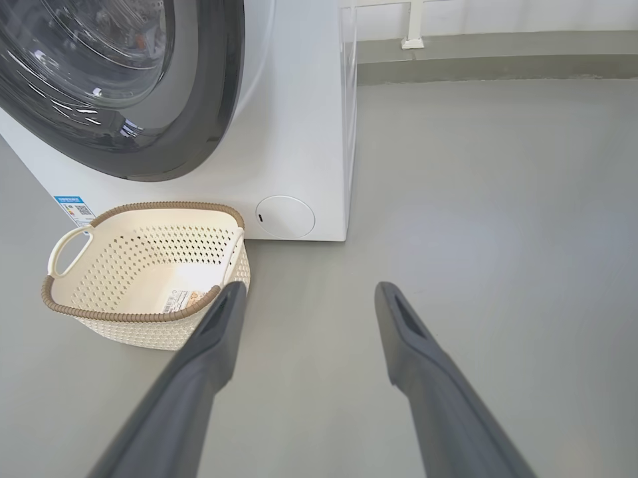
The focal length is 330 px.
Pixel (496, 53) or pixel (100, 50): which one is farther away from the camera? Pixel (496, 53).
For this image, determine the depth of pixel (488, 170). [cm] Roughly 67.2 centimeters.
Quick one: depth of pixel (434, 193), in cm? Roughly 64.3 centimeters.
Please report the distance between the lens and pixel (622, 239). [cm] Roughly 52.9 centimeters.
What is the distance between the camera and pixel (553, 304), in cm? Roughly 46.7 centimeters.
